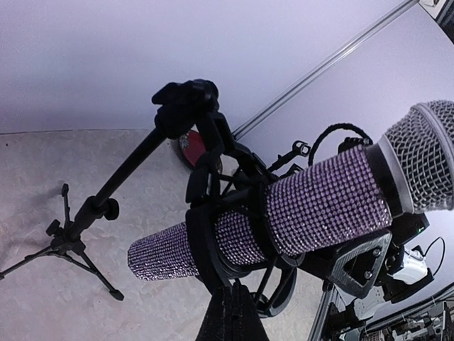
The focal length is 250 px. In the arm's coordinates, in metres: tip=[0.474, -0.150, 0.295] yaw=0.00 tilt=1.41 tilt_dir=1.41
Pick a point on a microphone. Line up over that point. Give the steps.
Microphone: at (347, 197)
Where the gripper would land: (73, 339)
Offset right in the picture ≈ 0.029 m
Offset up in the picture ≈ 0.037 m
Picture right, in the arm's axes = (cos(yaw), sin(yaw)) = (cos(0.00), sin(0.00)) = (1.000, 0.000)
Picture up, in the arm's axes = (-sin(yaw), cos(yaw)) = (0.000, 1.000)
Move = offset right × picture right + offset up × picture up = 0.029 × (1.000, 0.000) + 0.037 × (0.000, 1.000) = (0.029, 0.037) m
New position = tip + move = (0.474, -0.150) + (0.029, 0.037) = (0.503, -0.113) m
Distance to move = √(0.029² + 0.037²) = 0.047 m
Lined up before moving (within 0.02 m)? 0.047 ≥ 0.02, so no
